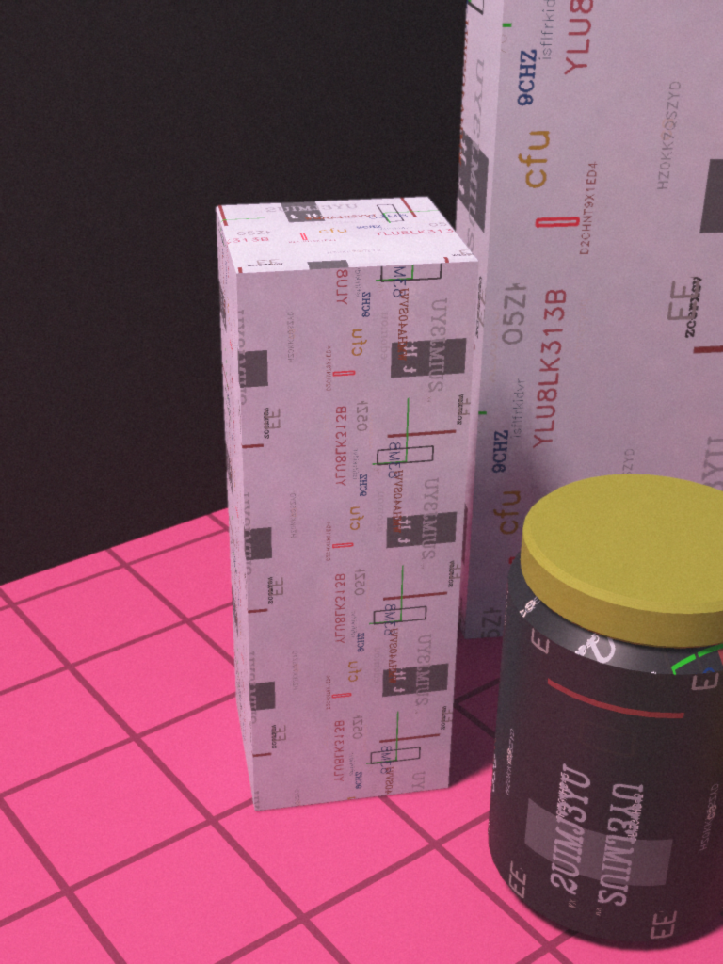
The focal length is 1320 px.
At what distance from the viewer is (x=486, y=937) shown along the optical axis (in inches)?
16.68

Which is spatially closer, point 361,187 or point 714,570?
point 714,570

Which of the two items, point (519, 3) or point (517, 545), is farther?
point (517, 545)

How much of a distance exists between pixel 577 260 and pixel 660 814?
0.679 ft

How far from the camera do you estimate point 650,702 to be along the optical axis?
0.371 metres

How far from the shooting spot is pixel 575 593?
0.370 m

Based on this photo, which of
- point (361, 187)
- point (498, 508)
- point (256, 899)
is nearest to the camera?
point (256, 899)

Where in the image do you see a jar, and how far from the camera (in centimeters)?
(614, 709), 37.5 centimeters

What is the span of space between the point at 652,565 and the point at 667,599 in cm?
1.7

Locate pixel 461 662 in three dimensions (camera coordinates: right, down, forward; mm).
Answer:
(42, 76, 553)

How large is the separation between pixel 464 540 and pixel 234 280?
208 millimetres

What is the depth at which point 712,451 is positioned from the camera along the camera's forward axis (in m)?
0.539

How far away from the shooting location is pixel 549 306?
1.632ft

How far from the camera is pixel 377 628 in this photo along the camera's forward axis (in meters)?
0.444

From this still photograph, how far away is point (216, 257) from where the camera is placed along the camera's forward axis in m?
0.601

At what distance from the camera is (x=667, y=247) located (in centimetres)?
49.3

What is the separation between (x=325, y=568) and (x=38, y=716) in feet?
0.524

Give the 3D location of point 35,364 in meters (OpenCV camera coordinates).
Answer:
(-0.140, -0.050, 0.566)
